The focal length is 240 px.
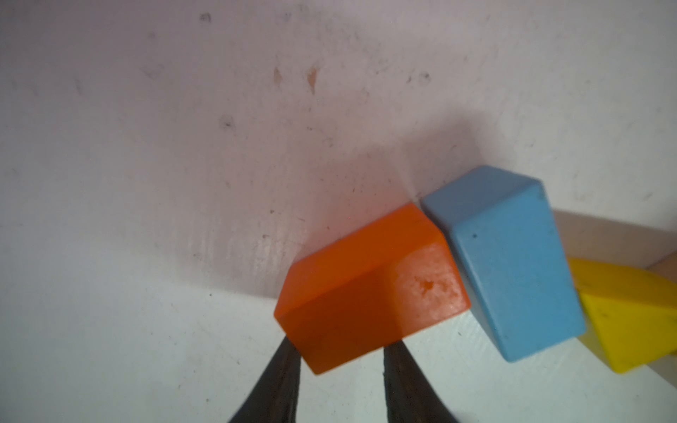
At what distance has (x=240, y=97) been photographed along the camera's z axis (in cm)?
8.6

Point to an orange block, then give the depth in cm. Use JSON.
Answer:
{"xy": [366, 279], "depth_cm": 7.4}

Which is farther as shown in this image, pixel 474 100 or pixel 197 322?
pixel 197 322

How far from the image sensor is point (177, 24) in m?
0.080

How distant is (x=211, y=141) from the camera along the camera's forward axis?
90 mm

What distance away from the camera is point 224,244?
10.3 centimetres

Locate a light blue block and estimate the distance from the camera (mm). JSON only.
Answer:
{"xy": [513, 263], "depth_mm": 73}

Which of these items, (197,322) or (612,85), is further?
(197,322)

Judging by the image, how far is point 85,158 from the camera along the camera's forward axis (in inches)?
3.64

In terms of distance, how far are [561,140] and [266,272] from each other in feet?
0.419

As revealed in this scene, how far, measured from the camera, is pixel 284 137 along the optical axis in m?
0.090

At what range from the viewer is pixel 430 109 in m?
0.086

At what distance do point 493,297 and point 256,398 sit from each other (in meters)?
0.076

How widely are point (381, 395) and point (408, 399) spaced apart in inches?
3.25

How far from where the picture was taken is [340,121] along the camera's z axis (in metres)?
0.088

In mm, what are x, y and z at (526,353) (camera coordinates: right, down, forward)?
(66, 48, 84)

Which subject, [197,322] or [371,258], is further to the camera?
[197,322]

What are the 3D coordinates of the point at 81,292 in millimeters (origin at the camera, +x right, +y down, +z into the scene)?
(-120, 37, 110)

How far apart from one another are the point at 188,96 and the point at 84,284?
0.097 metres
